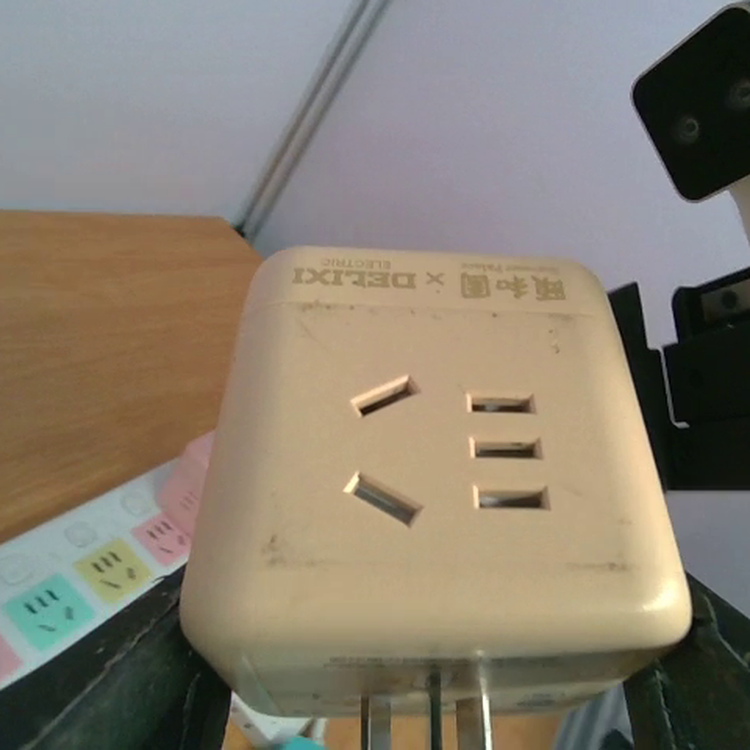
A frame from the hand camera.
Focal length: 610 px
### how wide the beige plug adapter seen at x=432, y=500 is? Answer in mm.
53 millimeters

